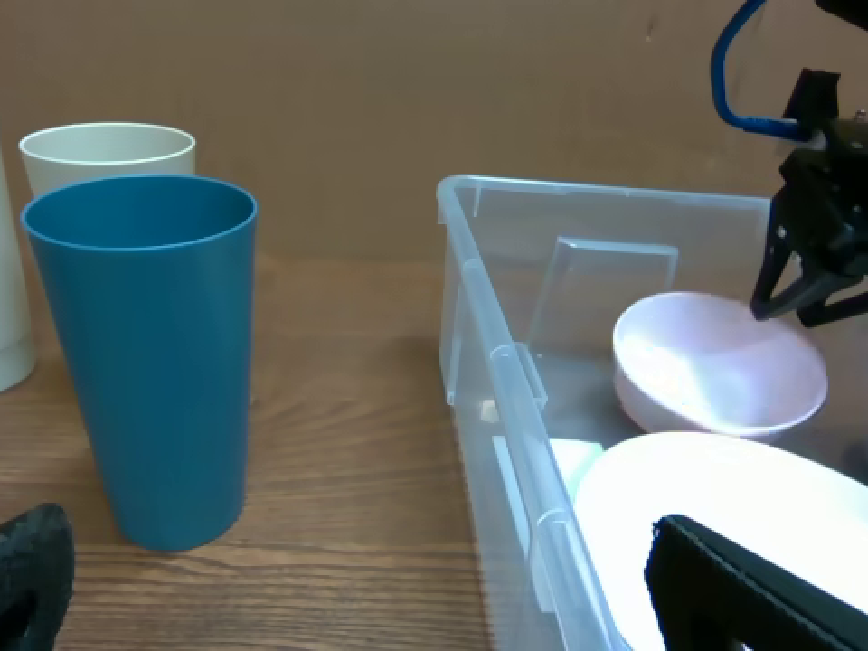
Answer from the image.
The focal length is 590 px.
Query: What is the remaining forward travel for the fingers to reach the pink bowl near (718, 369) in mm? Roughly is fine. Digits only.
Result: 261
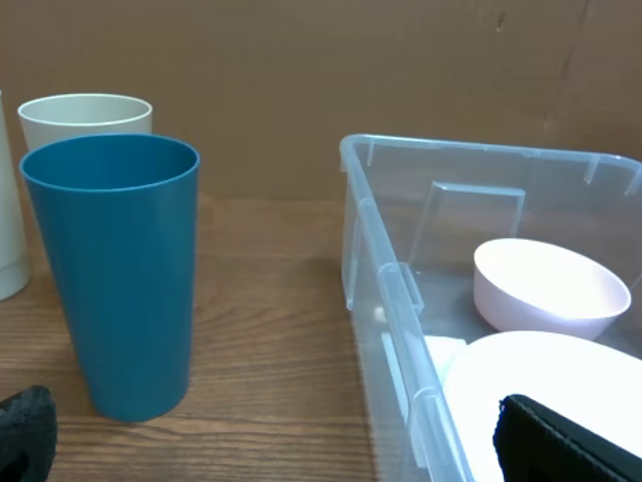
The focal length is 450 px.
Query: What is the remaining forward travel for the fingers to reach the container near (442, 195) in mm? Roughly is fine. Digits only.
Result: 333
